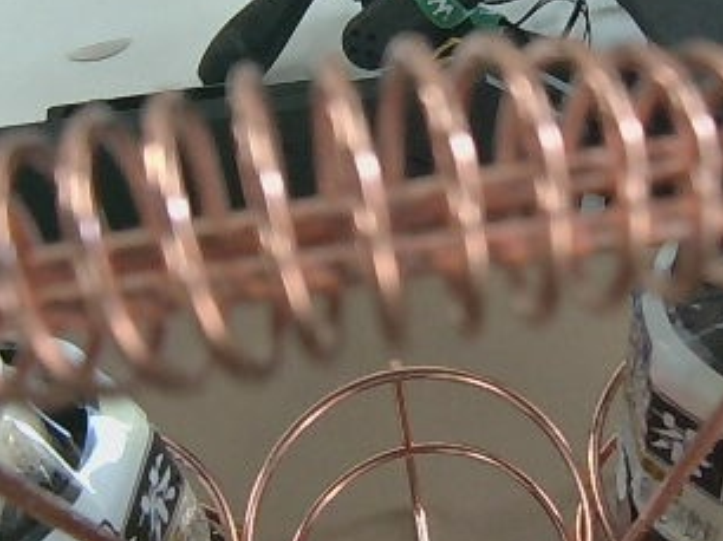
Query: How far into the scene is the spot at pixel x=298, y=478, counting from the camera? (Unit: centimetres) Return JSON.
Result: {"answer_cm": 40.2}
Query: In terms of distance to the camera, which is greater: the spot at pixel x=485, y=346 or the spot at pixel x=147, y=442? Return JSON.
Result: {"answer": "spot at pixel x=485, y=346"}
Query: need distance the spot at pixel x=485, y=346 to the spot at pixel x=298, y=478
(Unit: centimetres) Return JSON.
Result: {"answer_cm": 8.4}
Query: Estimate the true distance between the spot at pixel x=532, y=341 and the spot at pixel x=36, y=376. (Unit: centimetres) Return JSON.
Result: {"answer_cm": 33.8}
